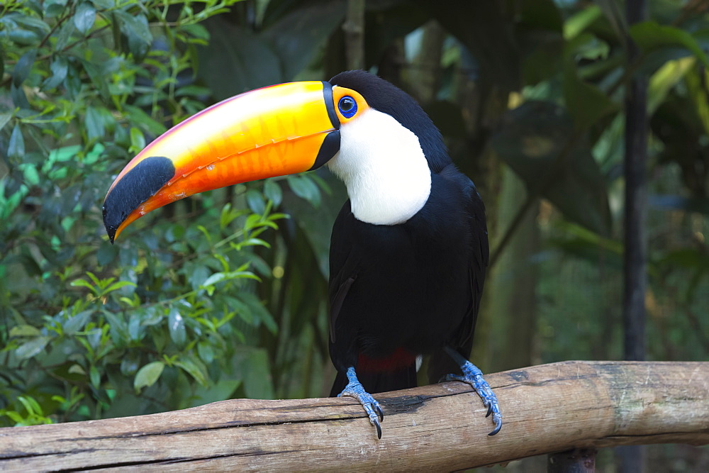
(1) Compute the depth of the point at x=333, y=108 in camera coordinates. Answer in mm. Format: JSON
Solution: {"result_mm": 781}
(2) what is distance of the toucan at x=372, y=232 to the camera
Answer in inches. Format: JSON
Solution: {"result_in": 31.1}
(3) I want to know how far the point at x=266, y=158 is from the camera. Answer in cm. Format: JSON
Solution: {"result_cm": 77.8}
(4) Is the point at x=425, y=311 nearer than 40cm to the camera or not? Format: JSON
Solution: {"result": false}
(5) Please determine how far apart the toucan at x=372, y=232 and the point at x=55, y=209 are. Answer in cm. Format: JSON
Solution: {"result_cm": 26.0}
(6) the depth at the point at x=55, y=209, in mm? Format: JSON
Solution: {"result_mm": 835}
